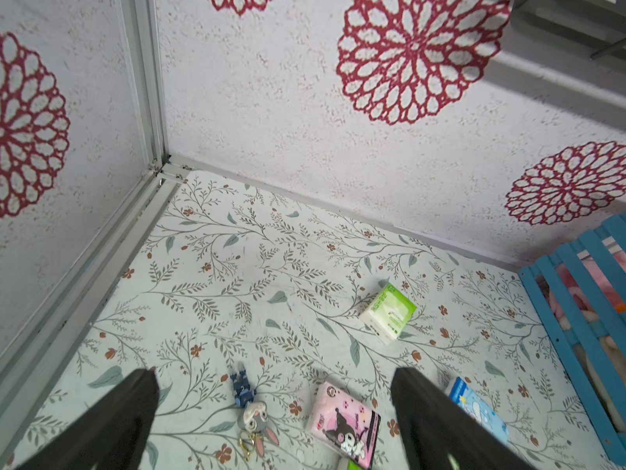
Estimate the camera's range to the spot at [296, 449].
11.7 in
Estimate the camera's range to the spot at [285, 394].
12.8 in
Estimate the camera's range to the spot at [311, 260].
18.0 in
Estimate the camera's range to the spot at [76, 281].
12.8 in
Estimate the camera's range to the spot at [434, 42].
14.7 in
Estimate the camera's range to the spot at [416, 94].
16.6 in
